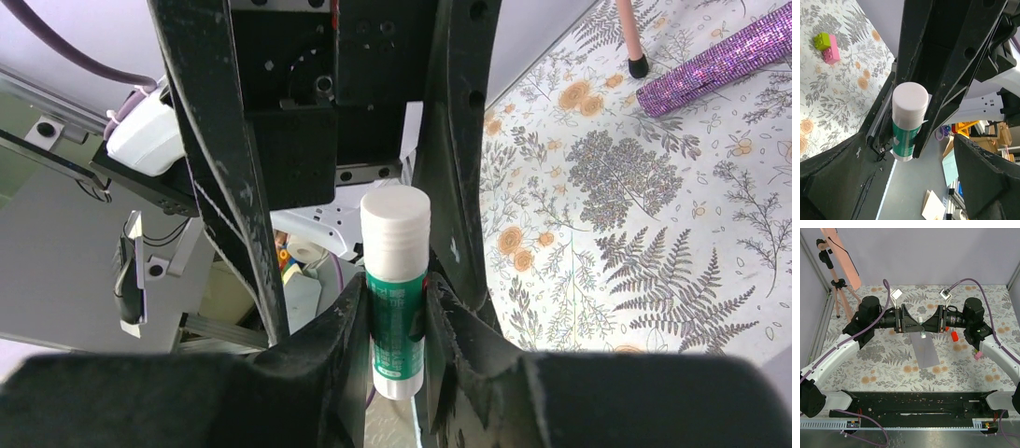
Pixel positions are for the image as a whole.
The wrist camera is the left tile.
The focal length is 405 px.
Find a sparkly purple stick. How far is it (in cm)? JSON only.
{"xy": [715, 64], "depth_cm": 38.0}
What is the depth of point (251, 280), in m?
0.150
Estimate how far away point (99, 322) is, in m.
1.967
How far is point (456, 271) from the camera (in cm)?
15.9
